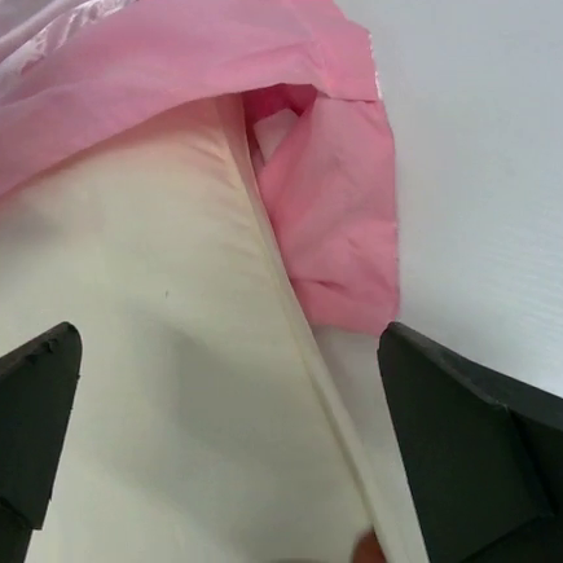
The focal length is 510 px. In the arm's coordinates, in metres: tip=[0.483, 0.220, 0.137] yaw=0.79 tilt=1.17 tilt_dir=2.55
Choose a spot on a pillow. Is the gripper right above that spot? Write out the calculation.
Pillow: at (139, 330)
Going straight down, the gripper lands at: (308, 359)
Offset right in the image ≈ -0.074 m
Offset up in the image ≈ 0.015 m
Image right, in the arm's axes = (cos(yaw), sin(yaw)) = (cos(0.79), sin(0.79)) = (0.704, 0.710)
Image up, in the arm's axes = (-sin(yaw), cos(yaw)) = (-0.710, 0.704)
Move = offset right * image right + offset up * image up = -0.074 * (0.704, 0.710) + 0.015 * (-0.710, 0.704) = (-0.063, -0.042) m
Target = tip + move = (0.483, 0.220) + (-0.063, -0.042) = (0.420, 0.178) m
Length of the move = sqrt((-0.063)^2 + (-0.042)^2) = 0.076 m
Lined up (within 0.02 m)? 0.076 >= 0.02, so no
